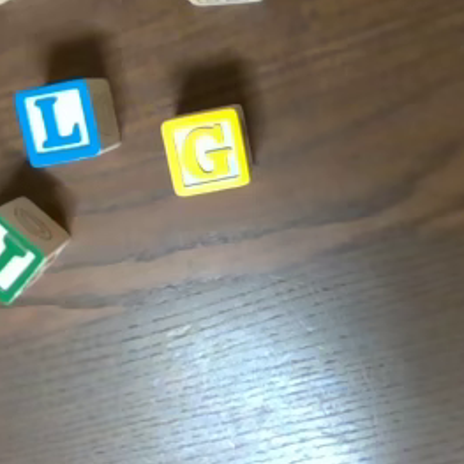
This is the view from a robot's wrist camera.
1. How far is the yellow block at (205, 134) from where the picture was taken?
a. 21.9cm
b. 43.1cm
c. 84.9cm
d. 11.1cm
a
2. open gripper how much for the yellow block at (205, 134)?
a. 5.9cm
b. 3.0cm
b
